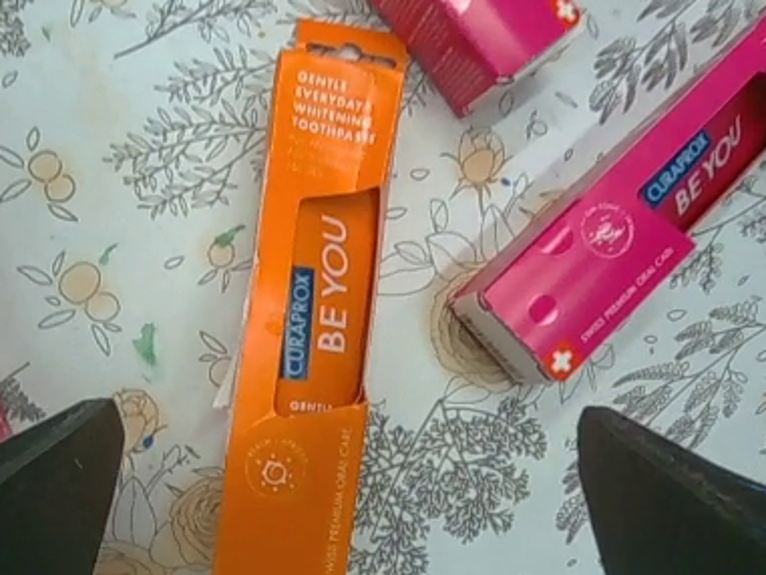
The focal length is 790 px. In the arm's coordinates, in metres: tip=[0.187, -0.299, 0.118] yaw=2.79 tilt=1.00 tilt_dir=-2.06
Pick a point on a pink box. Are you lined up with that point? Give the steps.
Pink box: at (559, 290)
Spot straight below the gripper: (298, 420)
Error right in the picture ≈ 0.074 m
Error up in the picture ≈ 0.038 m
Picture right, in the arm's axes = (cos(yaw), sin(yaw)) = (cos(2.79), sin(2.79)) = (-0.939, 0.344)
Picture up, in the arm's axes = (-sin(yaw), cos(yaw)) = (-0.344, -0.939)
Move = error right × picture right + error up × picture up = 0.074 × (-0.939, 0.344) + 0.038 × (-0.344, -0.939) = (-0.083, -0.010) m
Target = tip + move = (0.187, -0.299) + (-0.083, -0.010) = (0.104, -0.309) m
Distance to move = √((-0.083)² + (-0.010)²) = 0.084 m
Lined up (within 0.02 m)? 0.084 ≥ 0.02, so no
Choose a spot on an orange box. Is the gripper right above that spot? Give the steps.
Orange box: at (296, 441)
Spot straight below the gripper: (298, 420)
Error right in the picture ≈ -0.001 m
Error up in the picture ≈ -0.006 m
Picture right, in the arm's axes = (cos(yaw), sin(yaw)) = (cos(2.79), sin(2.79)) = (-0.939, 0.344)
Picture up, in the arm's axes = (-sin(yaw), cos(yaw)) = (-0.344, -0.939)
Move = error right × picture right + error up × picture up = -0.001 × (-0.939, 0.344) + (-0.006) × (-0.344, -0.939) = (0.003, 0.005) m
Target = tip + move = (0.187, -0.299) + (0.003, 0.005) = (0.190, -0.294) m
Distance to move = √(0.003² + 0.005²) = 0.006 m
Lined up (within 0.02 m)? 0.006 < 0.02, so yes
